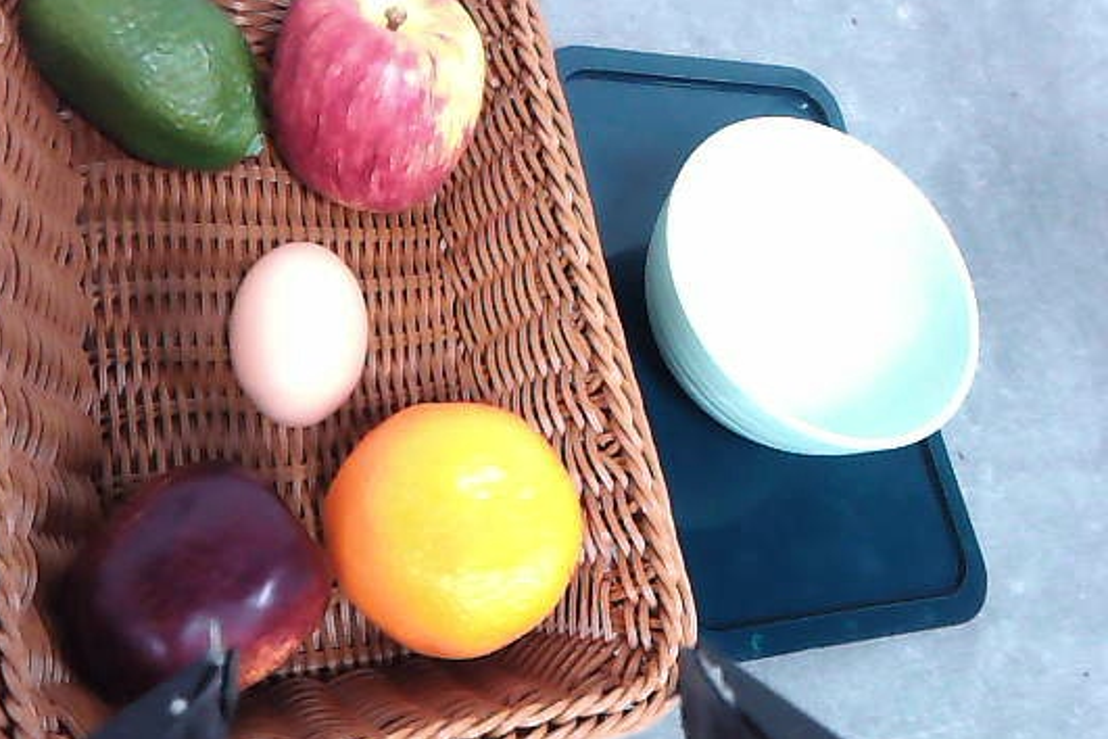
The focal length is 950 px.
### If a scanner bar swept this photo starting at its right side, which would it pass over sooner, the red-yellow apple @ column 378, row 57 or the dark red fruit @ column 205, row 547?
the red-yellow apple

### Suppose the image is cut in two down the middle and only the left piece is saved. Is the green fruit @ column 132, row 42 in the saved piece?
yes

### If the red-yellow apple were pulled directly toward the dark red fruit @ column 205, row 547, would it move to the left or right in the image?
left

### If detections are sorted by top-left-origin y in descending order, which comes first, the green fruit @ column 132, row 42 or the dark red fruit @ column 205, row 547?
the dark red fruit

